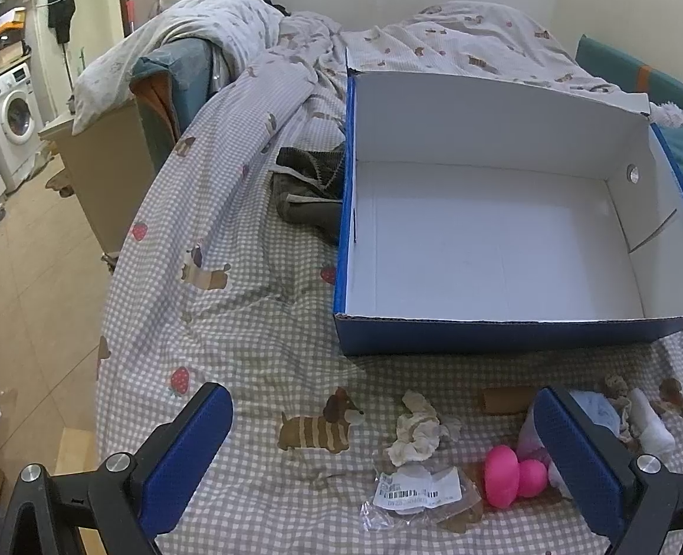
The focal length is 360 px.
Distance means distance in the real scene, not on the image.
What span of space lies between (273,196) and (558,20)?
1928mm

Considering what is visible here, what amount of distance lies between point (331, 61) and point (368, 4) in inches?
26.01

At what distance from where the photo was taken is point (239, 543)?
174 mm

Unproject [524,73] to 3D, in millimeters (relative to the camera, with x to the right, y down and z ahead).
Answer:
(593, -694, 967)

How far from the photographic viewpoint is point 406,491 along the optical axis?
0.202m

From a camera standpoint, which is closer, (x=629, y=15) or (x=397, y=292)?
(x=397, y=292)

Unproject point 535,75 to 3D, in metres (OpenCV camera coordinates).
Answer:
(0.639, -0.697, 0.965)

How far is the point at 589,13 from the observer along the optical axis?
1.087m

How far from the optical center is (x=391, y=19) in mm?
1359

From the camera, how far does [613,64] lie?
97.3cm

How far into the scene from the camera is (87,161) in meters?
0.684

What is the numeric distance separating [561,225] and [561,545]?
12.69 inches

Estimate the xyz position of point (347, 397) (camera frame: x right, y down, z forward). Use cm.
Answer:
(0.3, 9.0, 26.3)

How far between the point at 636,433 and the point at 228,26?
885 mm

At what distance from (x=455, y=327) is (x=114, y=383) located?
0.291 m

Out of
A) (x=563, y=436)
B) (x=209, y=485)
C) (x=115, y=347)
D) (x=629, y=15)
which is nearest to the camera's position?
(x=563, y=436)

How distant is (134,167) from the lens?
694 millimetres

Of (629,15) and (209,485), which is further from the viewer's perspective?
(629,15)

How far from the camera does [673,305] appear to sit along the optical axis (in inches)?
9.90

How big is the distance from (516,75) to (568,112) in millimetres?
909

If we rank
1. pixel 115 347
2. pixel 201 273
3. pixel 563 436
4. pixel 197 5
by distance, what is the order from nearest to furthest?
pixel 563 436 → pixel 115 347 → pixel 201 273 → pixel 197 5

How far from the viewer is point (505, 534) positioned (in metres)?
0.172

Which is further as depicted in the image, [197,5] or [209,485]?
[197,5]
